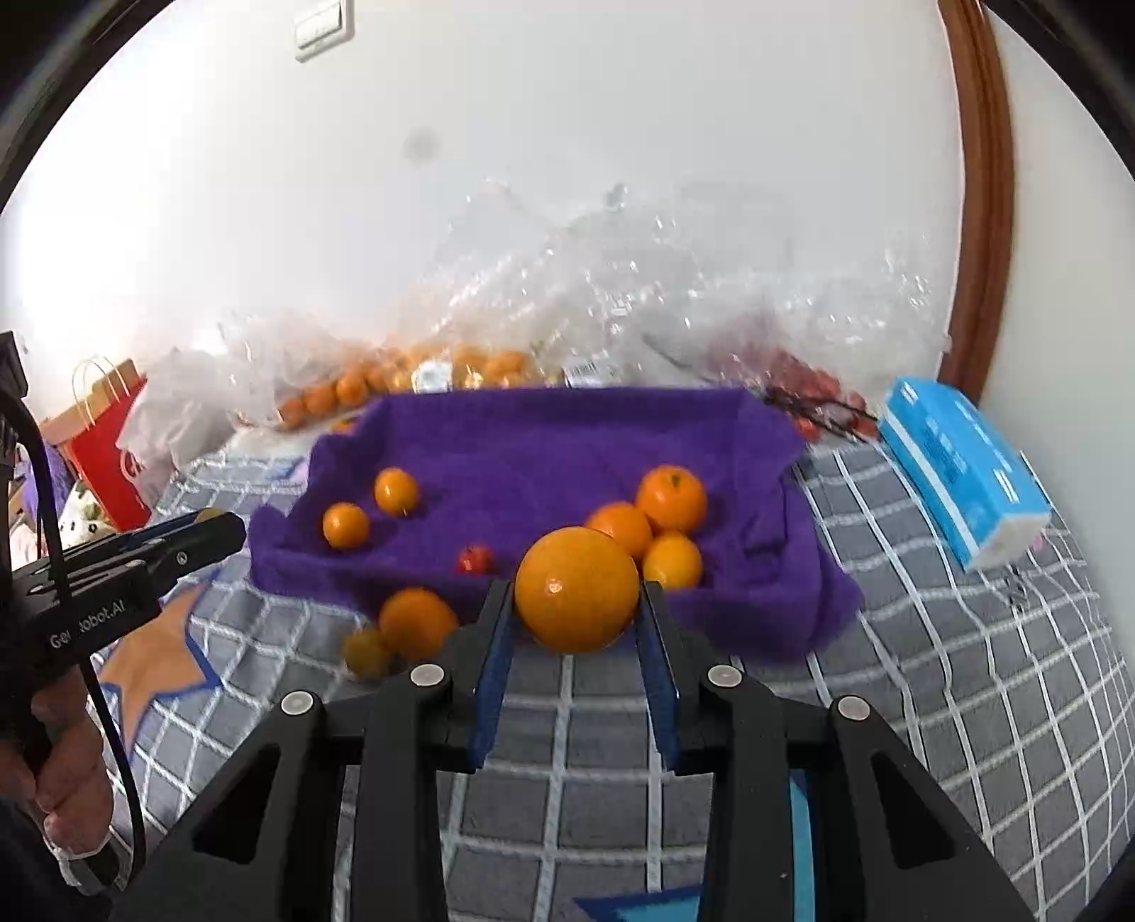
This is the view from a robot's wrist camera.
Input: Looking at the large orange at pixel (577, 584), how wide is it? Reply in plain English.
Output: The breadth of the large orange at pixel (577, 584) is about 0.033 meters.
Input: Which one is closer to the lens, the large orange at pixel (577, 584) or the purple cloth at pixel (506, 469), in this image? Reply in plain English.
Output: Between the large orange at pixel (577, 584) and the purple cloth at pixel (506, 469), the one closer to the camera is the large orange.
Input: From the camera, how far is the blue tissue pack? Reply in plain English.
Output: In camera coordinates, the blue tissue pack has a depth of 0.258 meters.
